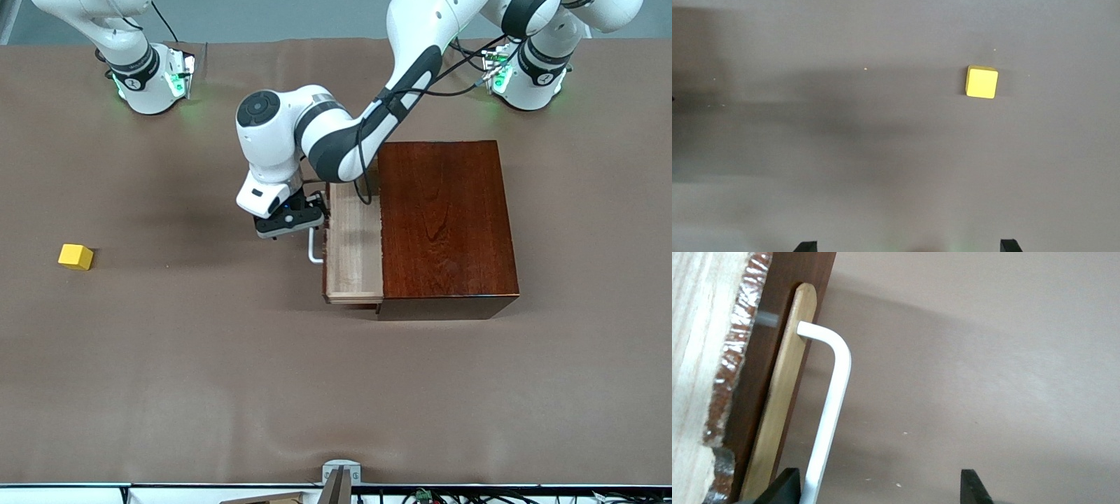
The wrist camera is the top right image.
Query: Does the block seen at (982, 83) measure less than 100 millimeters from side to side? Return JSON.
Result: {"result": true}
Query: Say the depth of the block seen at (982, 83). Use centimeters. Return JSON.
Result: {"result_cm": 55.1}
